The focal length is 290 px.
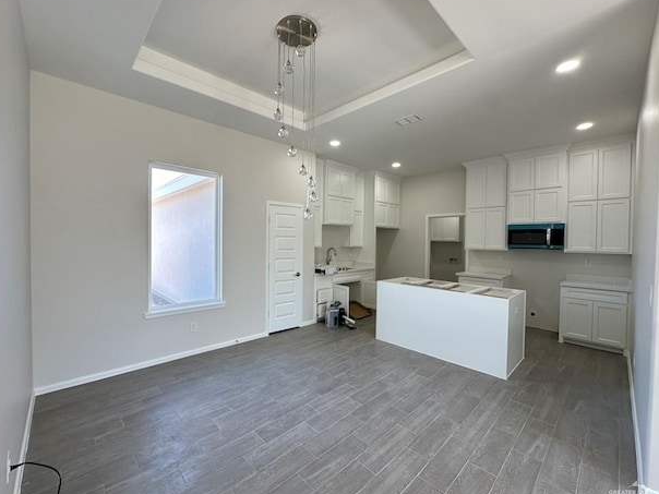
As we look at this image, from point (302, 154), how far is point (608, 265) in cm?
507

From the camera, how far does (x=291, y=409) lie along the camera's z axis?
2.57 meters

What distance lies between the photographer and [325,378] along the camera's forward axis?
3128mm

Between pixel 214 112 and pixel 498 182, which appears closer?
pixel 214 112

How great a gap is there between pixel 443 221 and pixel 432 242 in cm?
67

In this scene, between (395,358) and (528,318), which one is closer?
(395,358)

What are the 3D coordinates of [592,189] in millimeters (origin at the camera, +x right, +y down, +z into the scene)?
(3903, -861, 4391)

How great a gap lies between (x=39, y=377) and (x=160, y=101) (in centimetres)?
305

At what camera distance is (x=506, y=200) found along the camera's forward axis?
5.15m

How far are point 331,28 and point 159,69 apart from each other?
1.69 meters

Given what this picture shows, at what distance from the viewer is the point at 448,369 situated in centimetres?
343

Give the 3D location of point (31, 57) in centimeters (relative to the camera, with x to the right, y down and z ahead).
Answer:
(-256, -163, 240)

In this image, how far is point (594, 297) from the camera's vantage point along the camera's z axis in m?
4.17

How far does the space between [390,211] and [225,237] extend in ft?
13.2

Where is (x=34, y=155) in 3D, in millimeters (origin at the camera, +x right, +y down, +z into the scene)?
(-2752, -855, 2608)

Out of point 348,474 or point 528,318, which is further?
point 528,318

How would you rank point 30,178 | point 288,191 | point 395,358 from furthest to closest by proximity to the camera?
point 288,191 > point 395,358 > point 30,178

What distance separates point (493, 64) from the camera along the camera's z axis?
2.52m

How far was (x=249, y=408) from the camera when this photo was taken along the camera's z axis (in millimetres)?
2574

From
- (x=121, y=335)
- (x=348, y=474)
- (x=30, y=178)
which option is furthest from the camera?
(x=121, y=335)

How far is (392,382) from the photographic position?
3095 millimetres

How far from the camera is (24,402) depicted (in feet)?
6.82

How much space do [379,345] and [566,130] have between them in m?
3.91
